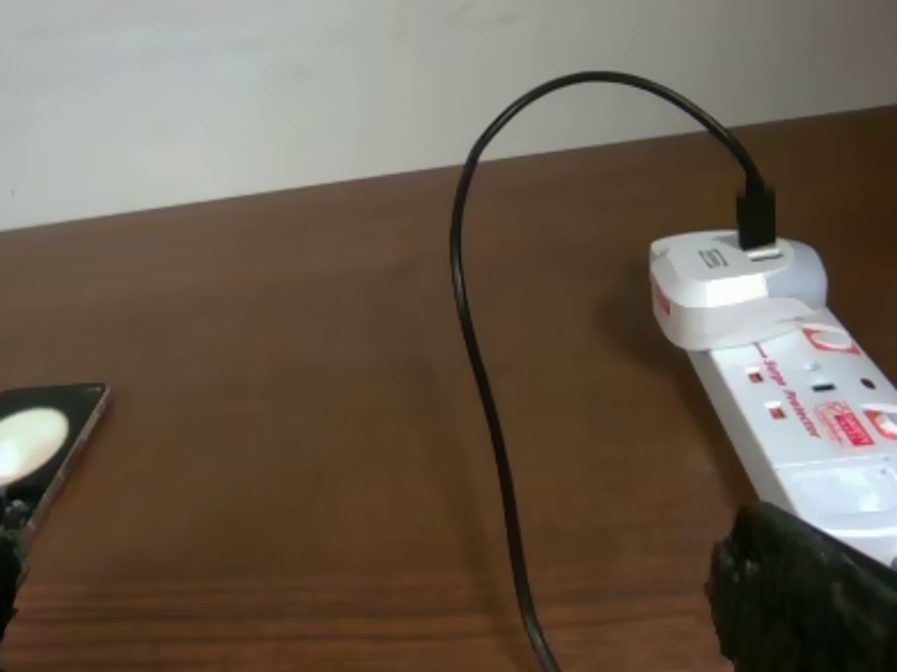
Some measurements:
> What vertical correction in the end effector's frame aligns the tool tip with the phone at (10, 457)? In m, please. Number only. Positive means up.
-0.18
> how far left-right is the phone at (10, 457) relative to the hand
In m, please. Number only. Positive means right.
-0.19
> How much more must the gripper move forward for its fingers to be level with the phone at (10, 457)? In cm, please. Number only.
23
